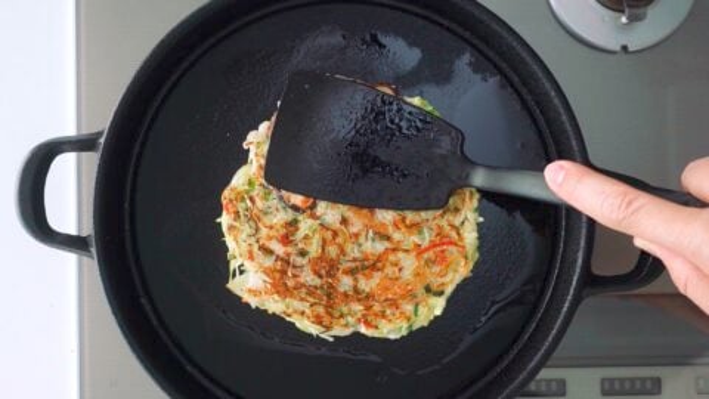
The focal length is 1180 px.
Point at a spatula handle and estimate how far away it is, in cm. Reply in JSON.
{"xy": [545, 195], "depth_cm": 54.0}
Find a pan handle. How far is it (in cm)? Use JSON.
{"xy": [37, 191], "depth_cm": 58.7}
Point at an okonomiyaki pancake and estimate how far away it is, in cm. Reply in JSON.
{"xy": [341, 254], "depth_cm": 63.2}
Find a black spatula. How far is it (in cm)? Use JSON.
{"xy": [378, 149], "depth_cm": 60.6}
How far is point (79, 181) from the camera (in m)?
0.652
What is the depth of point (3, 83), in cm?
66.4
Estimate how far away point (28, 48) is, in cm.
66.6
